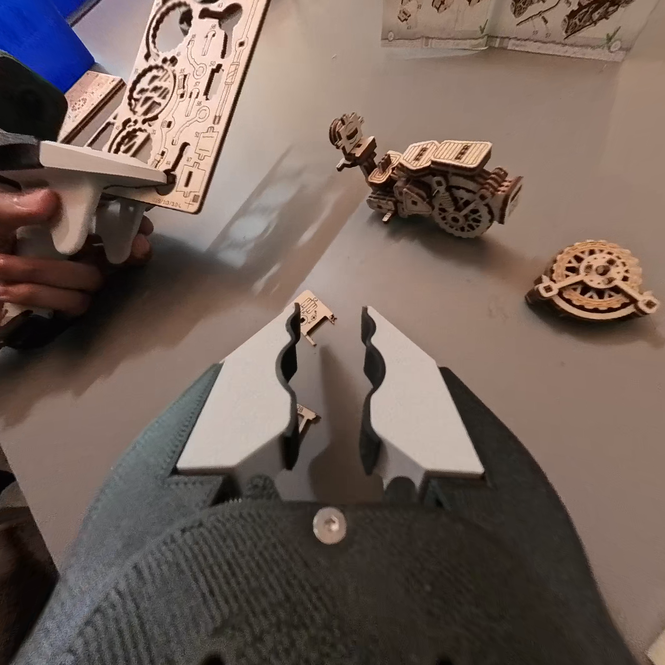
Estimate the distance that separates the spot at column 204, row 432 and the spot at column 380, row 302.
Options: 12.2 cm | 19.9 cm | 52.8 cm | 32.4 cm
12.2 cm

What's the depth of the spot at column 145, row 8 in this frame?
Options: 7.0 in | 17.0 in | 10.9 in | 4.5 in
17.0 in

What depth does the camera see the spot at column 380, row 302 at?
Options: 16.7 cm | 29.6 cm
16.7 cm

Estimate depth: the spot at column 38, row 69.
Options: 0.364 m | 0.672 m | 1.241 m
0.364 m

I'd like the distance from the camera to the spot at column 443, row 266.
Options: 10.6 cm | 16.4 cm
16.4 cm

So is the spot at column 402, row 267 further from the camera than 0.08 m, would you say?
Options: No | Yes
Yes

